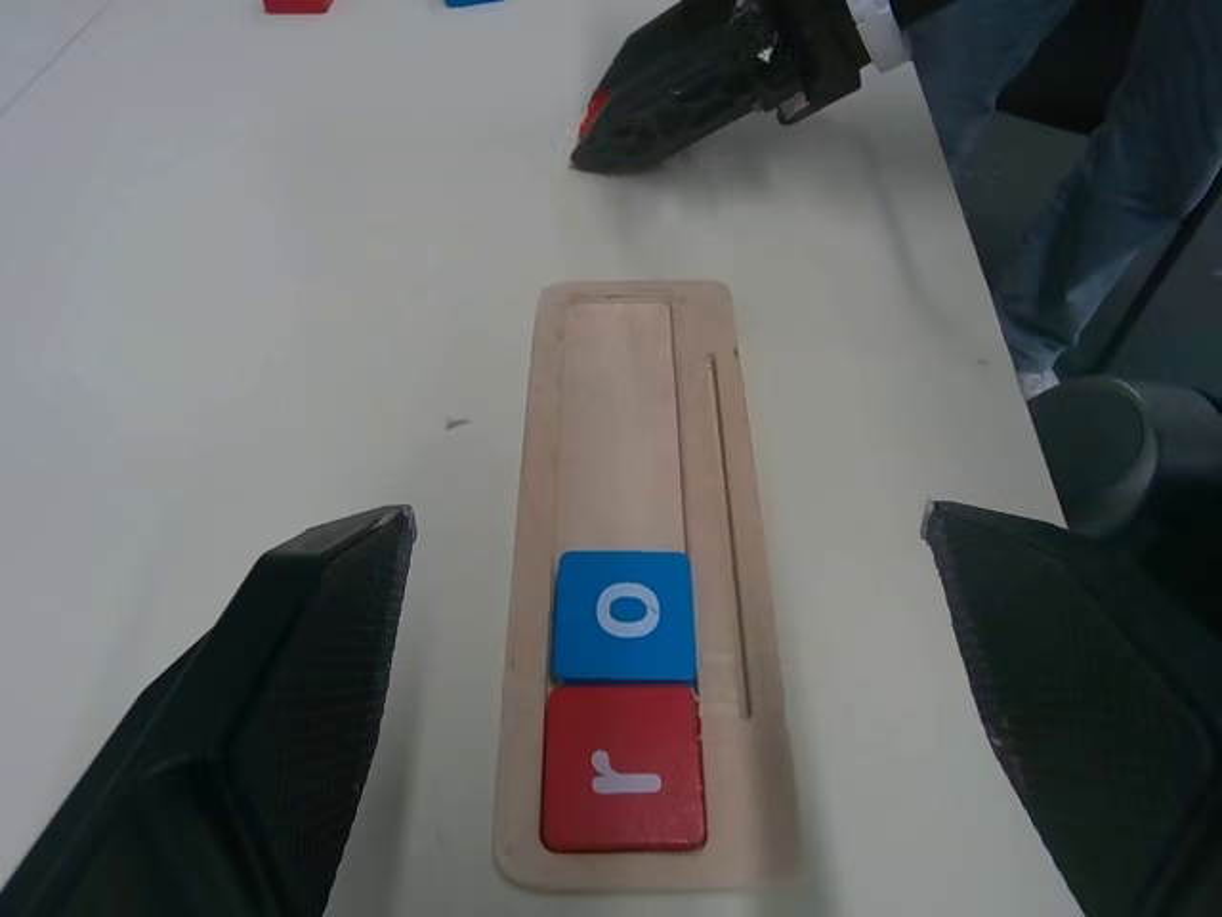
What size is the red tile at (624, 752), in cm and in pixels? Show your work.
Physical size: about 3.1 cm
Edges: (624, 686), (624, 851)
Size in the image = 851 - 686 = 165 px
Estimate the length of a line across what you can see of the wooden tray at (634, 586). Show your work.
Physical size: about 5.9 cm
Edges: (512, 586), (768, 586)
Size in the image = 768 - 512 = 256 px
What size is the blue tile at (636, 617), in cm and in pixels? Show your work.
Physical size: about 3.1 cm
Edges: (554, 617), (694, 617)
Size in the image = 694 - 554 = 140 px
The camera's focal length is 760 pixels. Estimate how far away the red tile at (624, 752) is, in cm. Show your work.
Distance from the camera = focal length * physical size / size in the image = 760 * 3.1 / 165 = 14.3 cm
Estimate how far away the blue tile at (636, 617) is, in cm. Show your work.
Distance from the camera = focal length * physical size / size in the image = 760 * 3.1 / 140 = 16.8 cm
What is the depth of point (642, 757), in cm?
14.9
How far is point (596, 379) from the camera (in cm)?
21.7
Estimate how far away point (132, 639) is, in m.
0.174
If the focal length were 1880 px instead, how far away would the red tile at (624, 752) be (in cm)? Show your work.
Distance from the camera = focal length * physical size / size in the image = 1880 * 3.1 / 165 = 35.3 cm
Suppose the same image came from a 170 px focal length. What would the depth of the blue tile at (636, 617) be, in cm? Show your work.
Distance from the camera = focal length * physical size / size in the image = 170 * 3.1 / 140 = 3.8 cm
